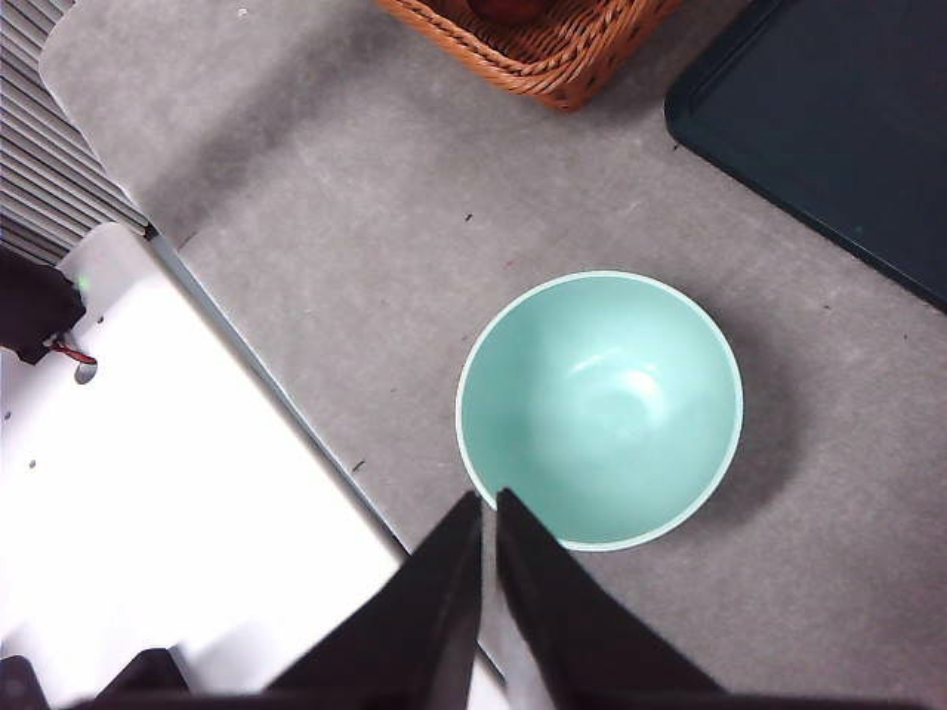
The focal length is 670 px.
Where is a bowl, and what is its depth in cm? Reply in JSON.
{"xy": [600, 407], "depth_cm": 33.2}
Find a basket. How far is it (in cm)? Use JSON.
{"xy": [548, 36], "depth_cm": 41.2}
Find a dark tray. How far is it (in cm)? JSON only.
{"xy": [829, 120], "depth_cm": 33.9}
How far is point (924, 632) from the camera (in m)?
0.260
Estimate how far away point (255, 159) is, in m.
0.474
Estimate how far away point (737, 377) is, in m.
0.274
